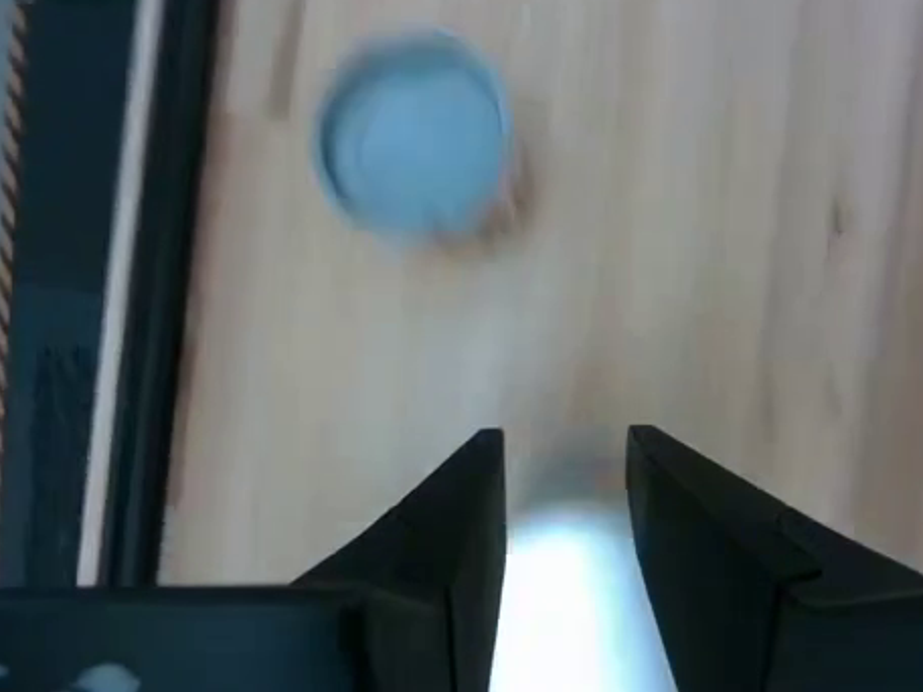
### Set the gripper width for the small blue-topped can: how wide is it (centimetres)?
6

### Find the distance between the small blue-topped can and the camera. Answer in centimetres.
21

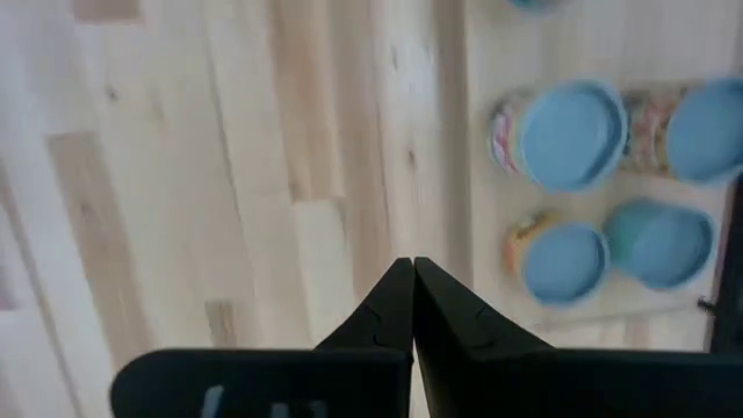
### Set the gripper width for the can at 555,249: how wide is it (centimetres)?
7

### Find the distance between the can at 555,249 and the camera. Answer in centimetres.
26

